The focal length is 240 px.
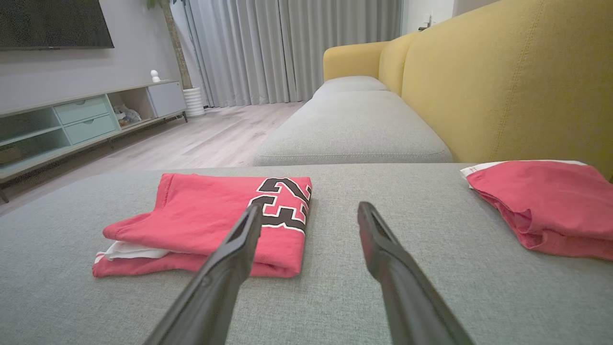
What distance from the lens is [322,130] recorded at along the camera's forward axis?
704mm

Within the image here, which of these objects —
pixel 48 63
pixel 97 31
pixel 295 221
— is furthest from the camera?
pixel 97 31

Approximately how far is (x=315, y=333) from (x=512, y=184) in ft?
0.887

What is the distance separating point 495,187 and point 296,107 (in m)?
3.157

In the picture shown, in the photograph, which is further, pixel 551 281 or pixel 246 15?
pixel 246 15

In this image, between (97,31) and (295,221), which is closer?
(295,221)

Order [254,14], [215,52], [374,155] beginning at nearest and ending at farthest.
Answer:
[374,155], [254,14], [215,52]

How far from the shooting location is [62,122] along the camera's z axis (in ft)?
5.205

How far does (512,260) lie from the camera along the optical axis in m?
0.211

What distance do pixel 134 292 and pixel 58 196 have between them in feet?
1.374

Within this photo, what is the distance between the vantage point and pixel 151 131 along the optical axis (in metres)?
2.681

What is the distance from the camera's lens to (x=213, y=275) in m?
0.069

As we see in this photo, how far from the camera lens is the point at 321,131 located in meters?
0.700

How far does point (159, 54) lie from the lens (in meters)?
2.809

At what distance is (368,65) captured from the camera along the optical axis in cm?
244.1

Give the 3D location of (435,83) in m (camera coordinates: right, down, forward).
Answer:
(0.462, -0.391, 0.840)

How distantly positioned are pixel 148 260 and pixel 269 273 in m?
0.127

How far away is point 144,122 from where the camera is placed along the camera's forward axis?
2.282 meters

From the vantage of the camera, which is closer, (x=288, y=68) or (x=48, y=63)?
(x=48, y=63)

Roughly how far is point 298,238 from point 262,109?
10.735 feet

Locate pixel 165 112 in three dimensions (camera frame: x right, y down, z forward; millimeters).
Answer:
(-1550, -870, 2560)

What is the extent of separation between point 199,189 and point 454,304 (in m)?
0.287

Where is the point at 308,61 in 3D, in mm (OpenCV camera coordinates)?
(22, -1854, 3331)
